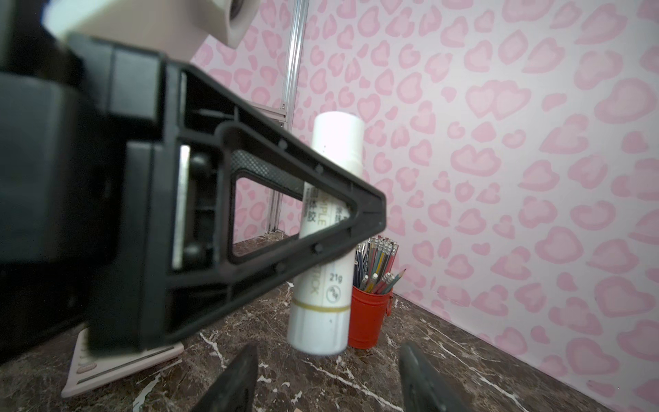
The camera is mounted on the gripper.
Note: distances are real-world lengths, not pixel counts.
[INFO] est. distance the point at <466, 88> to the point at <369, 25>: 32.6 cm
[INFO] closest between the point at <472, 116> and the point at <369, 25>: The point at <472, 116>
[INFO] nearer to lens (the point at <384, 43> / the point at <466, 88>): The point at <466, 88>
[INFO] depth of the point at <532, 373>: 46.7 cm
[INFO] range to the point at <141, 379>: 32.1 cm
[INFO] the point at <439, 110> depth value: 58.0 cm
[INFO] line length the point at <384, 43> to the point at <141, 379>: 83.6 cm
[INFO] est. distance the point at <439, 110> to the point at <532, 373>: 57.1 cm
